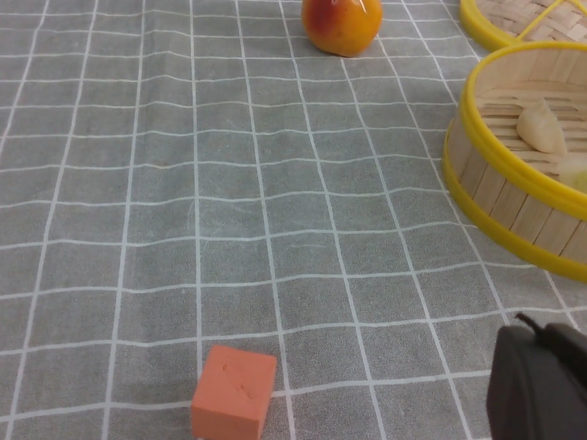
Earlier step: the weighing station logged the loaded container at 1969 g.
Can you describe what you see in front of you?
A grey cloth with a white grid pattern has a reddish-orange block, a shiny red and yellow rounded object and a yellow-rimmed round container on it, with part of a dark gripper at the lower right.
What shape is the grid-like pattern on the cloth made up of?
The lines on the cloth form rectangles.
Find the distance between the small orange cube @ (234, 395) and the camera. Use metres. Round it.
0.29 meters.
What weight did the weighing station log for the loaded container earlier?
1969 g
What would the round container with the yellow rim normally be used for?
It is normally used for holding or storing small items.
